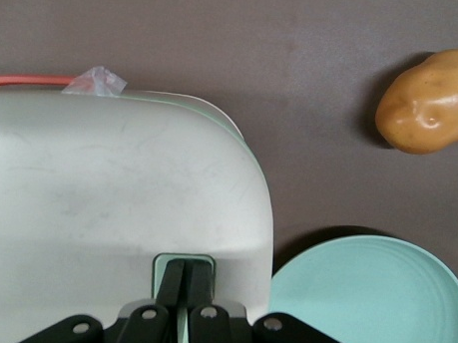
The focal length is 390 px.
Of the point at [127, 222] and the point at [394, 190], the point at [394, 190] is lower.
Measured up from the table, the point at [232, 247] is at 7.2 inches.
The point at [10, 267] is 7.3 inches above the table.
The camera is 13.0 inches above the table.
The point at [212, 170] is 7.1 inches above the table.
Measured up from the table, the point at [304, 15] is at 0.0 inches.
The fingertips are 7.4 inches off the table.
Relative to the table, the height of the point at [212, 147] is 6.9 inches.
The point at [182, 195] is 7.2 inches above the table.
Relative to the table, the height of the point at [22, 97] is 6.5 inches.
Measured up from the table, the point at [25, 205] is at 7.3 inches.
